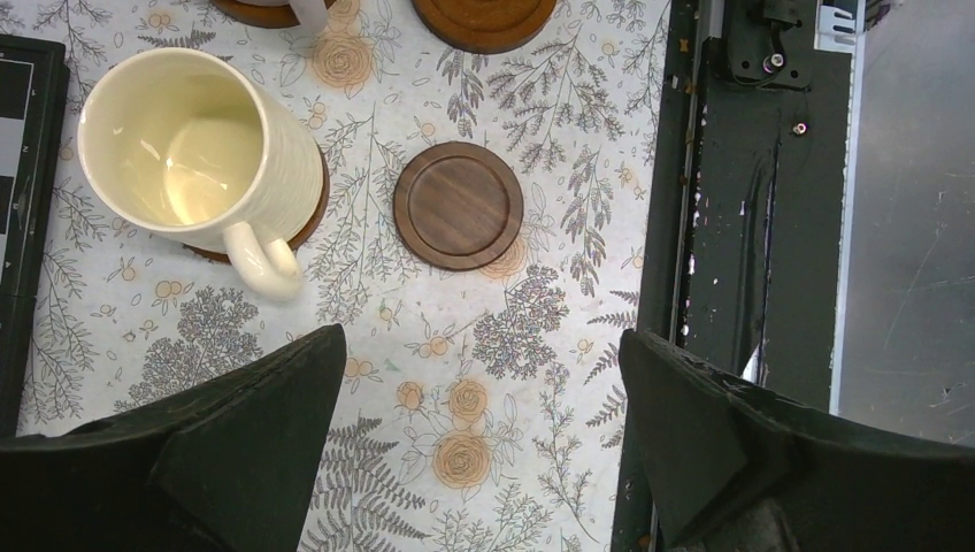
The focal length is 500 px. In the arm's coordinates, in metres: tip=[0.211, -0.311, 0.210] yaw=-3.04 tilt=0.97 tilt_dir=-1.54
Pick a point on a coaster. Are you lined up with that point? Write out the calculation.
Coaster: pixel (458, 201)
Going straight down, the gripper lands at: (456, 335)
Offset right in the picture ~ 0.000 m
Offset up in the picture ~ 0.091 m
Picture right, in the arm's axes = (cos(yaw), sin(yaw)) = (cos(-3.04), sin(-3.04)) = (-0.995, -0.101)
Picture up, in the arm's axes = (-sin(yaw), cos(yaw)) = (0.101, -0.995)
Move = offset right * picture right + offset up * picture up = 0.000 * (-0.995, -0.101) + 0.091 * (0.101, -0.995) = (0.009, -0.091) m
Goal = tip + move = (0.211, -0.311) + (0.009, -0.091) = (0.220, -0.402) m
Distance to move = sqrt(0.009**2 + (-0.091)**2) = 0.091 m
Lined up (within 0.02 m)? 0.091 >= 0.02, so no
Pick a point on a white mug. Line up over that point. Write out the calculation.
White mug: pixel (201, 158)
Going straight down, the gripper lands at: (456, 335)
Offset right in the picture ~ -0.164 m
Offset up in the picture ~ 0.112 m
Picture right, in the arm's axes = (cos(yaw), sin(yaw)) = (cos(-3.04), sin(-3.04)) = (-0.995, -0.101)
Picture up, in the arm's axes = (-sin(yaw), cos(yaw)) = (0.101, -0.995)
Move = offset right * picture right + offset up * picture up = -0.164 * (-0.995, -0.101) + 0.112 * (0.101, -0.995) = (0.174, -0.095) m
Goal = tip + move = (0.211, -0.311) + (0.174, -0.095) = (0.385, -0.406) m
Distance to move = sqrt(0.174**2 + (-0.095)**2) = 0.198 m
Already lined up (within 0.02 m)? 0.198 >= 0.02, so no
